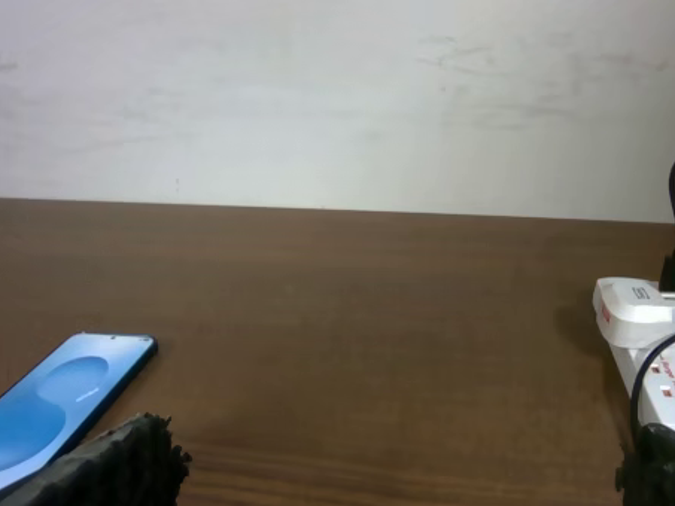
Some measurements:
Question: Whether the phone is to the gripper's right. (Y/N)
Answer: N

Question: Along the tool's pointing axis, how far past the tip is the phone?
Answer: 16.2 cm

